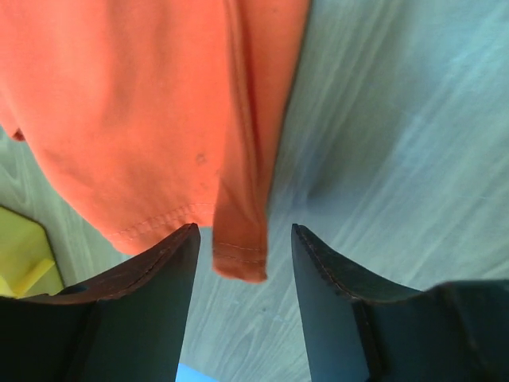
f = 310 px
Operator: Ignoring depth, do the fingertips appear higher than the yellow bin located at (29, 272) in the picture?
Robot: yes
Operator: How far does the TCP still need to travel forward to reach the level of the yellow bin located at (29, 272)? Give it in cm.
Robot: approximately 3.1 centimeters
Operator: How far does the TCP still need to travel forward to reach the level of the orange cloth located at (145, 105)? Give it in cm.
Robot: approximately 3.0 centimeters
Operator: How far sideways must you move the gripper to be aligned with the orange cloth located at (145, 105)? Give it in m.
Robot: 0.041 meters left
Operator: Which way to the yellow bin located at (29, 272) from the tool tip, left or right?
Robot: left
